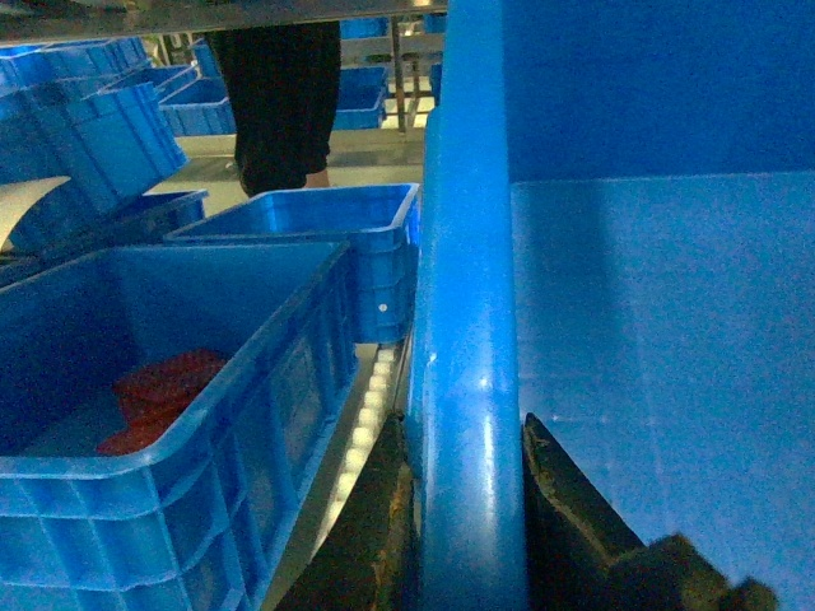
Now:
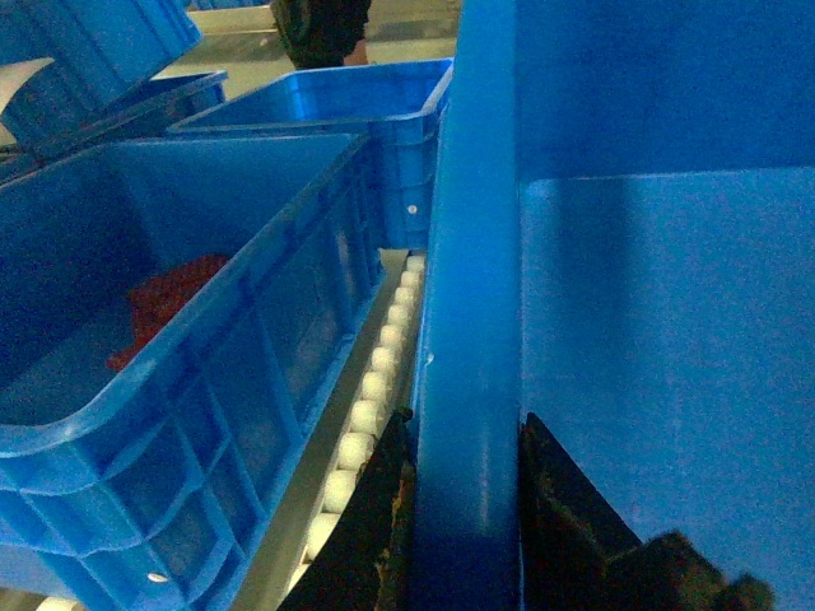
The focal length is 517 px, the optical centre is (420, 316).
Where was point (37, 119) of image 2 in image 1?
[41, 228]
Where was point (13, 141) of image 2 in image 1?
[12, 247]
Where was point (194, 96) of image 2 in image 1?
[178, 210]
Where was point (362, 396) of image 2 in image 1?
[346, 469]
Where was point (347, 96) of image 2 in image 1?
[317, 213]
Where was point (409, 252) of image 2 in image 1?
[379, 346]
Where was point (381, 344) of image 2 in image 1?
[359, 424]
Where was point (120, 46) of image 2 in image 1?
[118, 168]
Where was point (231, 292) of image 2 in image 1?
[253, 363]
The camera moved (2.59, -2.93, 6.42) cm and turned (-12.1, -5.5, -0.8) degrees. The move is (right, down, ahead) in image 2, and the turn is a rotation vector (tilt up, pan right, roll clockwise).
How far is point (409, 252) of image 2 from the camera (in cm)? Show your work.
In image 1: (379, 346)
Lens distortion: small
With the camera's turn undone = (379, 346) rotated by (12.1, 5.5, 0.8) degrees = (429, 236)
Parallax in x = 429 − 409 = 20 px
Pixels from centre = 429 − 420 = 9 px
Depth = (focal length × move right − pixels from centre × move ahead) / parallax = (517 × 2.59 − 9 × 6.42) / 20 = (1339.03 − 57.78) / 20 = 1281.25 / 20 = 64.1 cm
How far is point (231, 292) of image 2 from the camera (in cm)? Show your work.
In image 1: (253, 363)
Lens distortion: small
With the camera's turn undone = (253, 363) rotated by (12.1, 5.5, 0.8) degrees = (306, 252)
Parallax in x = 306 − 231 = 75 px
Pixels from centre = 306 − 420 = -114 px
Depth = (focal length × move right − pixels from centre × move ahead) / parallax = (517 × 2.59 − (-114) × 6.42) / 75 = (1339.03 − (-731.88)) / 75 = 2070.91 / 75 = 27.6 cm
